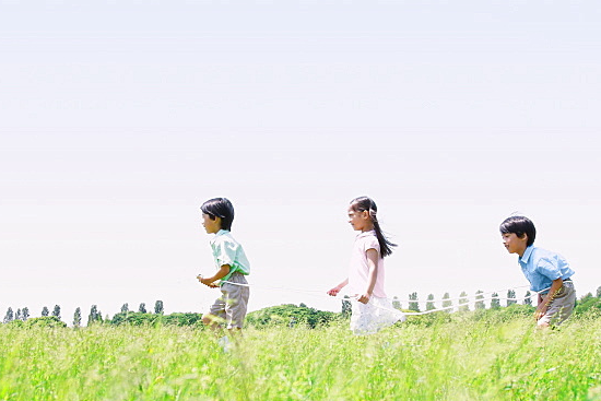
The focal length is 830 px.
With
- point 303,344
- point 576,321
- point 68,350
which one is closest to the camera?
point 68,350

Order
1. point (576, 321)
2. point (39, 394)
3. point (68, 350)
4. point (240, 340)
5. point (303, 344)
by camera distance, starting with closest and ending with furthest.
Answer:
1. point (240, 340)
2. point (39, 394)
3. point (68, 350)
4. point (303, 344)
5. point (576, 321)

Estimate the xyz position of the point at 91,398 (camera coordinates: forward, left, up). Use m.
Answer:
(3.51, 0.89, -0.84)

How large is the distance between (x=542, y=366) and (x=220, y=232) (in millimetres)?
4945

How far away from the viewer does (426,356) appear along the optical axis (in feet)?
14.8

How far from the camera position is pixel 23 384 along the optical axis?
12.4ft

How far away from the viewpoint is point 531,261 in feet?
29.7

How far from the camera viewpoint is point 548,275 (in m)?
8.95

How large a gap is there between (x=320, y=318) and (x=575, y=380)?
4.59 m

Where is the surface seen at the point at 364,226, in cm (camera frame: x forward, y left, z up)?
(841, -65, -27)

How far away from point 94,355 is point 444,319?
274 cm

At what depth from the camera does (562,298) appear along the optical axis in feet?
29.3

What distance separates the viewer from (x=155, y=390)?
133 inches

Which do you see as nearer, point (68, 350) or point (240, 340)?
point (240, 340)

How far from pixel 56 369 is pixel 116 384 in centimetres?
136

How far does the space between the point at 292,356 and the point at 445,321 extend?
191 centimetres

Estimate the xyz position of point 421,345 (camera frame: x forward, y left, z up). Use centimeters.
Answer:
(497, -73, -88)

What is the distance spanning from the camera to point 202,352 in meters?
4.60

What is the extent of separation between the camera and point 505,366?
165 inches

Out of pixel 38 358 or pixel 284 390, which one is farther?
pixel 38 358

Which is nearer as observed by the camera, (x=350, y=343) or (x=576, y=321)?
(x=350, y=343)

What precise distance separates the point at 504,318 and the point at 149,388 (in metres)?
4.54

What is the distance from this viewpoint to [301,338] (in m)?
5.94
